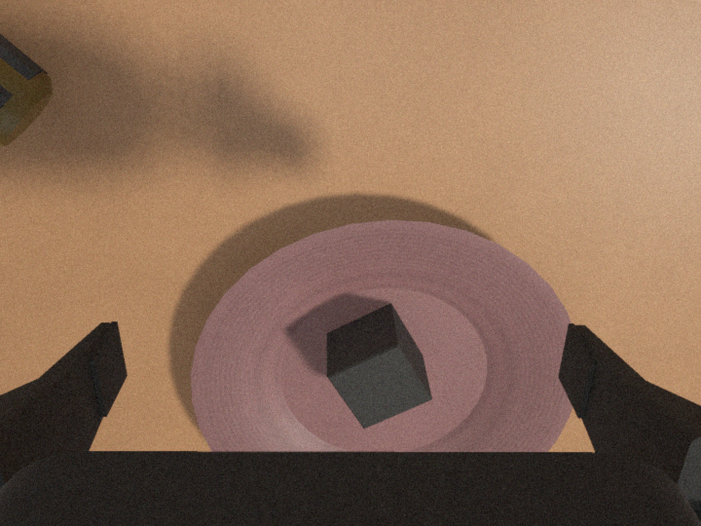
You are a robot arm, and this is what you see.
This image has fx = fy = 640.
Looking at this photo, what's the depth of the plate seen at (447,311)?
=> 9 inches.
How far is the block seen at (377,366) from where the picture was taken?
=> 8 inches.
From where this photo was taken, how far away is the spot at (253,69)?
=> 8 inches.
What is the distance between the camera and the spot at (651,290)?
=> 9 inches.
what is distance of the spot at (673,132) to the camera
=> 8 inches.
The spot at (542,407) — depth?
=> 9 inches.
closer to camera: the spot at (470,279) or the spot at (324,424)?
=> The spot at (470,279).
